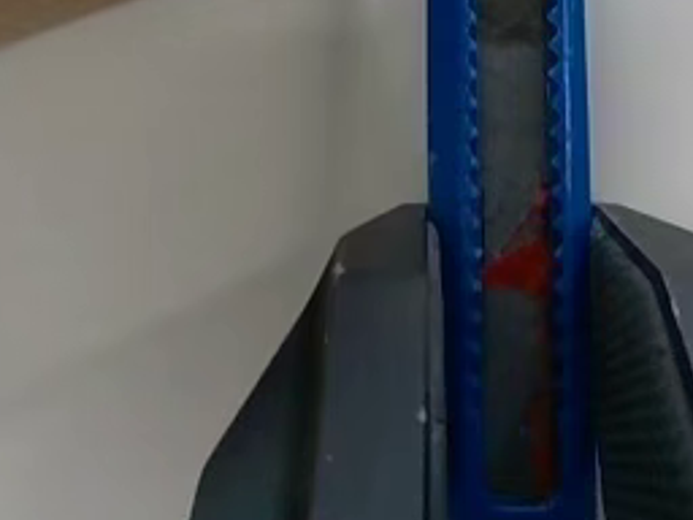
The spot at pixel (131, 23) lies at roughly 11.6 centimeters from the camera.
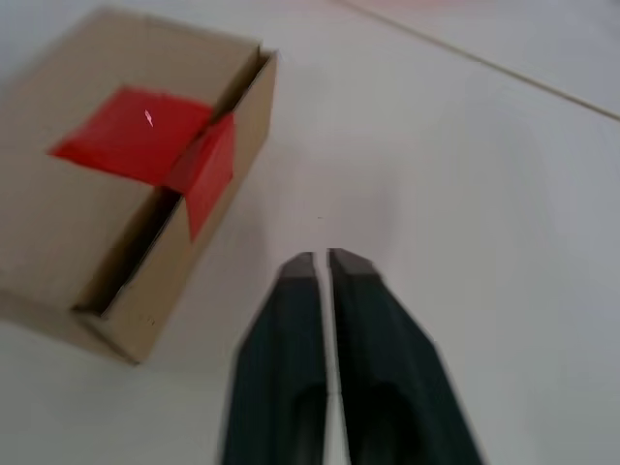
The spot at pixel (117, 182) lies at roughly 12.2 centimeters from the camera.
